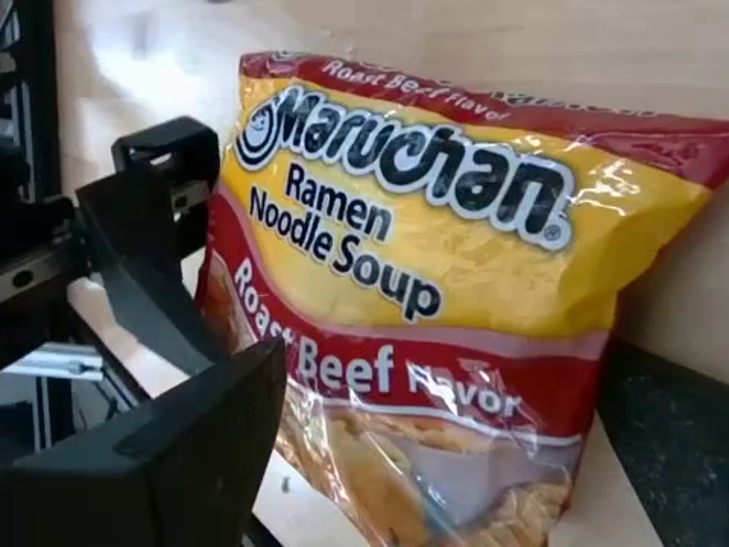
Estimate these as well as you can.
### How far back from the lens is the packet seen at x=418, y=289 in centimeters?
9.4 cm

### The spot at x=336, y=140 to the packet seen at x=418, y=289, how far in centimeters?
4.0 cm

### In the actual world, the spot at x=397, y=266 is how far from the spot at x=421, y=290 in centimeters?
0.8 cm

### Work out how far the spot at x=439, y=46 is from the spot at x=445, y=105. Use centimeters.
2.5 cm

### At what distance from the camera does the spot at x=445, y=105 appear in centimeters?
9.9 cm

